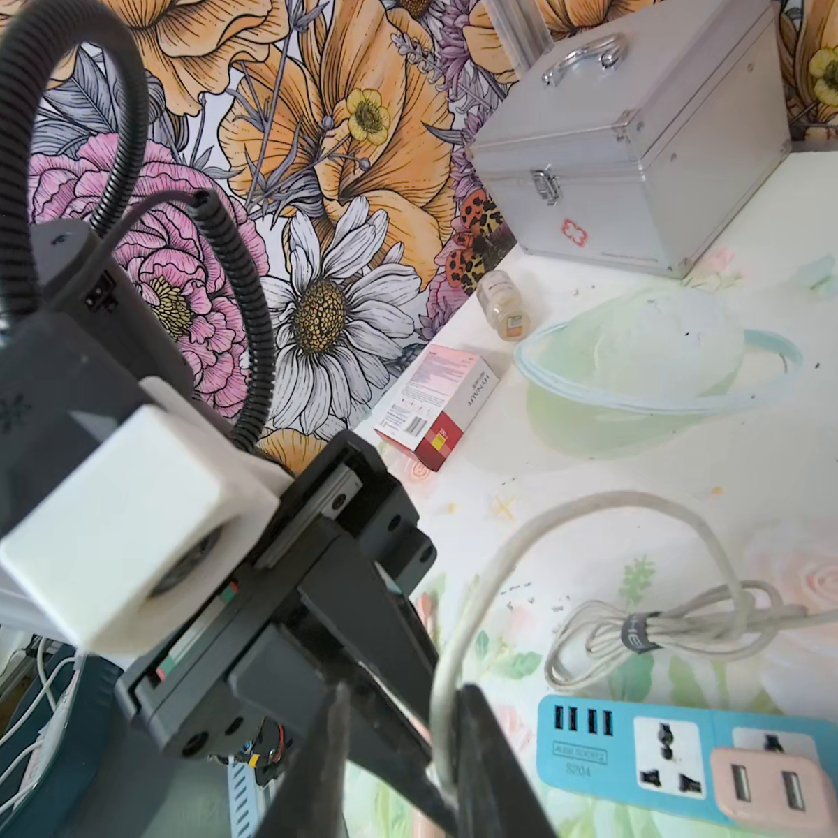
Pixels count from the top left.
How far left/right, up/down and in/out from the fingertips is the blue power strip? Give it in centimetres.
right by 13.1, down by 19.6, forward by 11.2
